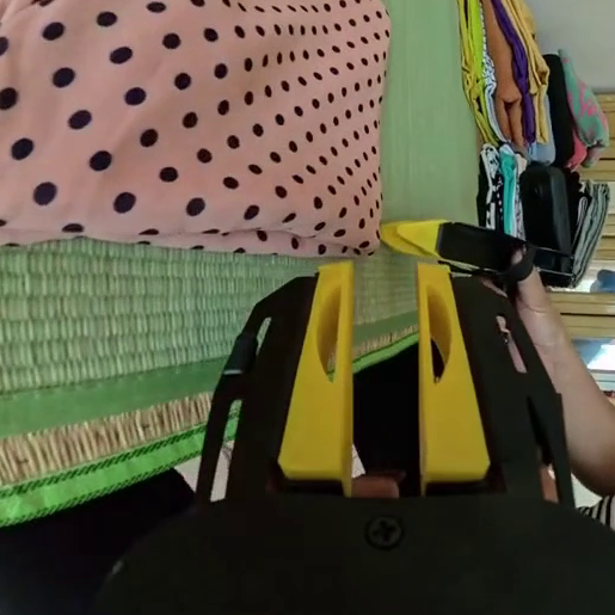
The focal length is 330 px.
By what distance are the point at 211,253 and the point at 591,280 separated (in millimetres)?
1708

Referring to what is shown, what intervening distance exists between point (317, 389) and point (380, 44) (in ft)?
0.903

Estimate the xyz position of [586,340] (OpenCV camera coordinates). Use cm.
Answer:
(133.2, 19.4, 124.6)

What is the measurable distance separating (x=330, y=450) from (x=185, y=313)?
4.75 inches

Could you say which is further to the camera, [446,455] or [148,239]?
[148,239]

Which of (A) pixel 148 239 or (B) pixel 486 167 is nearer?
(A) pixel 148 239

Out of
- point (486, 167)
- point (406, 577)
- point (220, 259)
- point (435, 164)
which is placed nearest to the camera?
point (406, 577)

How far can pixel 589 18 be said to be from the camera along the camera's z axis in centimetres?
59.5

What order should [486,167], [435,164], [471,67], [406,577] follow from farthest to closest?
[486,167] > [471,67] > [435,164] > [406,577]

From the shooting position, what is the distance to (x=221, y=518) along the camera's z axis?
2.18 inches

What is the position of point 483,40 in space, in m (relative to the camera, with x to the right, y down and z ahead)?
(0.367, -0.613, 0.536)

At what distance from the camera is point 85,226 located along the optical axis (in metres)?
0.115

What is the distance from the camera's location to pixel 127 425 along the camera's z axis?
142mm

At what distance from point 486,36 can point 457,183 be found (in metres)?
0.418

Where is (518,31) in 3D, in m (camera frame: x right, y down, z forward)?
(0.426, -0.604, 0.469)

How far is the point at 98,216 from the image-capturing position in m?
0.114

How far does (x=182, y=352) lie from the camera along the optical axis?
167 mm

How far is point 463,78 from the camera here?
1.801ft

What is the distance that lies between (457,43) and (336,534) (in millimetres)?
823

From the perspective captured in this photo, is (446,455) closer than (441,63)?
Yes

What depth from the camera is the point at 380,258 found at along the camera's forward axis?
306 mm

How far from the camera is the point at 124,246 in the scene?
0.137 meters

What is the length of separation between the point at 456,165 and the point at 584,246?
2.310 feet
